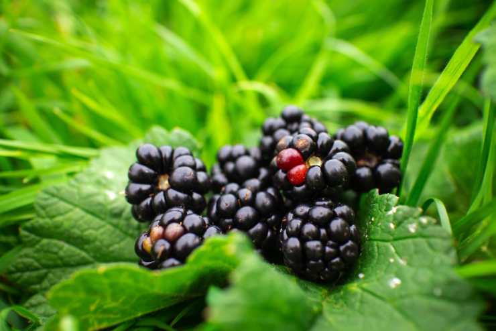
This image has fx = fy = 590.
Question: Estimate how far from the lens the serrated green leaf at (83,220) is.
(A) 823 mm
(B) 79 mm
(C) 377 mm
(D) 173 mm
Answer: D

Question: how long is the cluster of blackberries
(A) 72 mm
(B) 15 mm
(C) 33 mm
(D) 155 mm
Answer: A

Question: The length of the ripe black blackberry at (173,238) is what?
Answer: 20 mm

